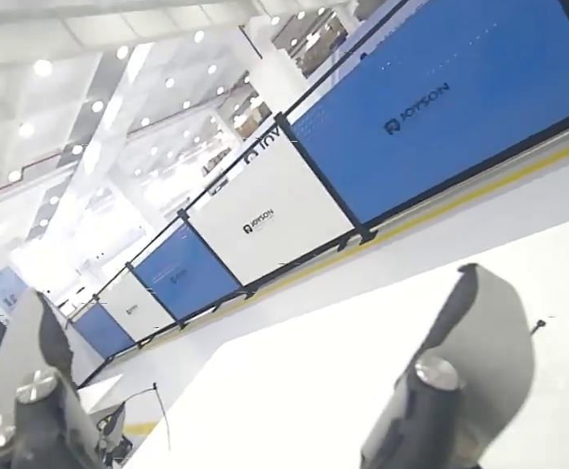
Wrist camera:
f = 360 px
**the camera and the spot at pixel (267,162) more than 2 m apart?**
yep

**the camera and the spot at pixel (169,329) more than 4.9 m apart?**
nope

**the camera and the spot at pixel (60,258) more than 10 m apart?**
nope

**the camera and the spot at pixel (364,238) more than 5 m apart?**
nope

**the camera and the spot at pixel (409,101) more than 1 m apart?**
yep

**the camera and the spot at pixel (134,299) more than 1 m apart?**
yep

